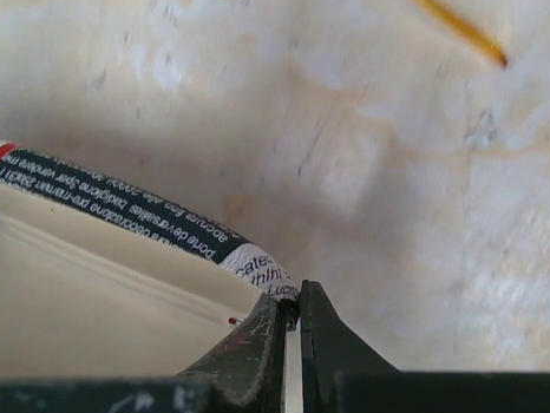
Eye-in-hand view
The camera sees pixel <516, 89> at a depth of 0.137 m.
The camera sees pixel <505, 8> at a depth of 0.135 m.
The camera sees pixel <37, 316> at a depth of 0.180 m.
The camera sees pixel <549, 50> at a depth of 0.133 m.
